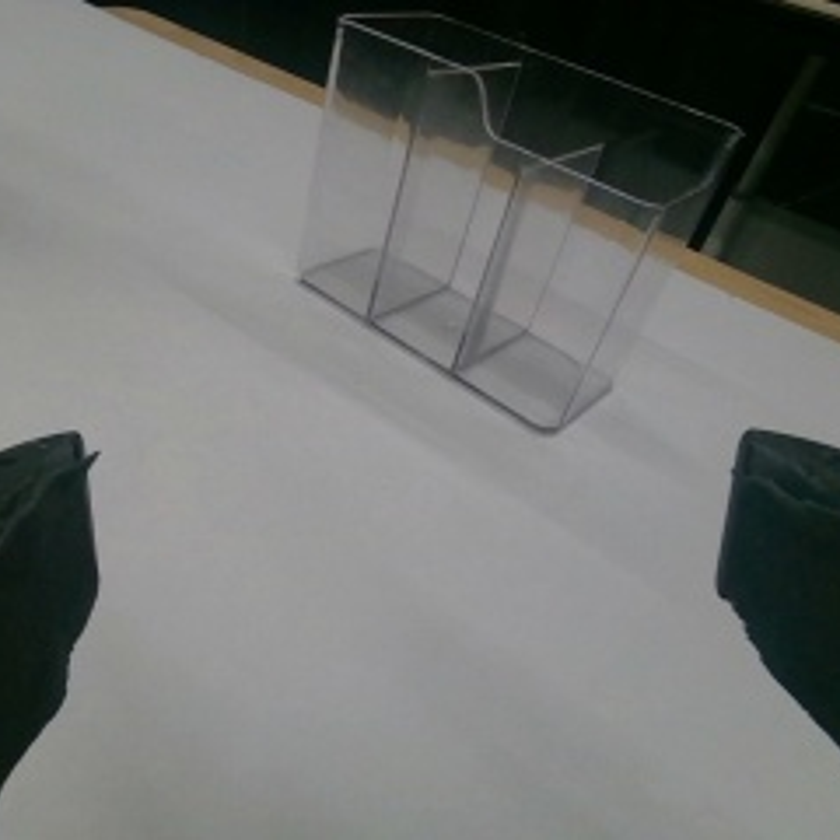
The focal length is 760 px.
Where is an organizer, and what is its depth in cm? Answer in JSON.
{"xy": [512, 190], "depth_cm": 23.2}
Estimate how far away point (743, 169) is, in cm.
150.5
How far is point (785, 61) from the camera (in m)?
1.398
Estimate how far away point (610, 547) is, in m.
0.230
